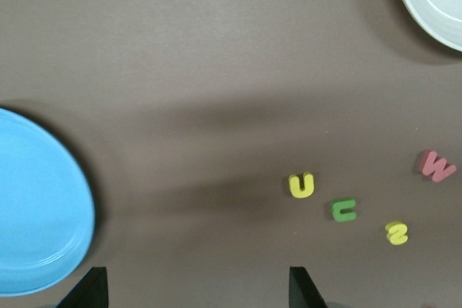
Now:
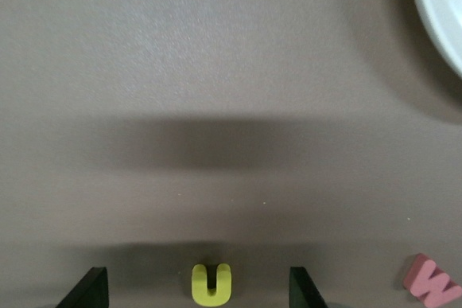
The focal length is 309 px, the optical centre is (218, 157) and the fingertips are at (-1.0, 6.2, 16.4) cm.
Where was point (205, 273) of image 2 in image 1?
[298, 179]
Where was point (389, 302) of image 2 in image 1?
[410, 184]
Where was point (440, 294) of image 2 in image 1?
[442, 171]
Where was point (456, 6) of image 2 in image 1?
out of view
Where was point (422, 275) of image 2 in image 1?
[429, 162]
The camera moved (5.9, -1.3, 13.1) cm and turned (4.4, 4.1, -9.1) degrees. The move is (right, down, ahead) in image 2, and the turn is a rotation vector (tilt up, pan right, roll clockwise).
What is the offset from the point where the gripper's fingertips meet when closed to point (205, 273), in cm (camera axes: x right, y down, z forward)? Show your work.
In image 1: (298, 179)
Lens distortion: small
With the camera's turn undone = (298, 179) rotated by (-4.4, -4.1, 9.1) degrees = (269, 213)
Disparity in x = 269 − 205 = 64 px
Pixels from centre = 269 − 218 = 51 px
Depth = (focal length × move right − pixels from centre × move ahead) ÷ disparity = (309 × 5.9 − 51 × 13.1) ÷ 64 = (1823.1 − 668.1) ÷ 64 = 1155 ÷ 64 = 18.0 cm
Right of the camera = (x − centre x) × depth ÷ focal length = (205 − 218) × 18.0 ÷ 309 = -0.8 cm
Down from the camera = (y − centre y) × depth ÷ focal length = (273 − 157) × 18.0 ÷ 309 = 6.8 cm
From the fingertips = (right, down, depth) − fingertips = (-0.8, 6.8, 18.0) − (-1.0, 6.2, 16.4) = (0.2, 0.6, 1.6) cm
Is that point where the fingertips would close? no
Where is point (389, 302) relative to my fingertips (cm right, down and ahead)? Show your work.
In image 1: (410, 184)
Lens distortion: small
With the camera's turn undone = (410, 184) rotated by (-4.4, -4.1, 9.1) degrees = (375, 234)
Disparity in y = 234 − 302 = -68 px
Pixels from centre = 234 − 157 = 77 px
Depth = (focal length × move down − pixels from centre × move ahead) ÷ disparity = (309 × (-1.3) − 77 × 13.1) ÷ (-68) = (-401.7 − 1008.7) ÷ (-68) = -1410.4 ÷ (-68) = 20.7 cm
Right of the camera ≈ 11.6 cm
Down from the camera ≈ 9.9 cm
From the fingertips = (right, down, depth) − fingertips = (11.6, 9.9, 20.7) − (-1.0, 6.2, 16.4) = (12.6, 3.7, 4.3) cm
Is that point where the fingertips would close? no
